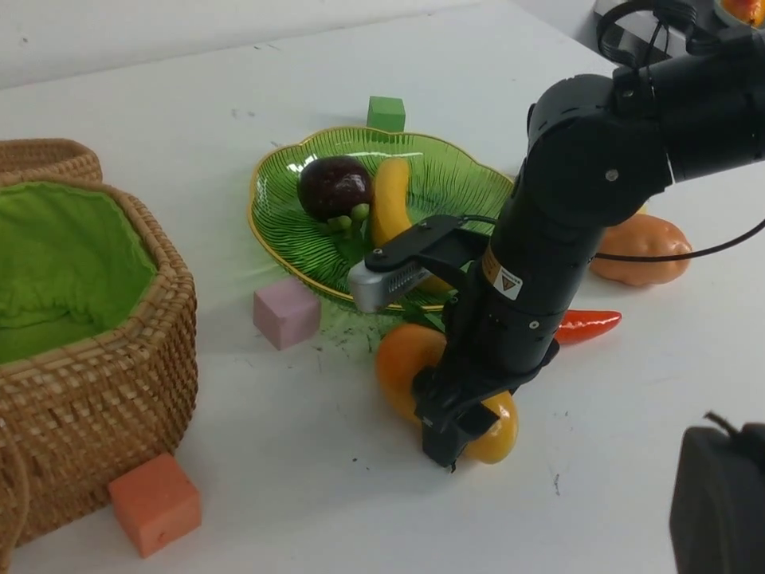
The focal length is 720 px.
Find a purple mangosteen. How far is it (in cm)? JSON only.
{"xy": [332, 188], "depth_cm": 58.3}
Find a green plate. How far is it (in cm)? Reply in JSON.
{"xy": [444, 171], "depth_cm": 67.9}
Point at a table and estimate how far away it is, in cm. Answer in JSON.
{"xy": [296, 426], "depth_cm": 48.3}
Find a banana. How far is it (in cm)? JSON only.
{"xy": [390, 199], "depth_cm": 60.4}
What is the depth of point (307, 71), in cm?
82.3
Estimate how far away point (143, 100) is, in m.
0.720
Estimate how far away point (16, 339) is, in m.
0.460
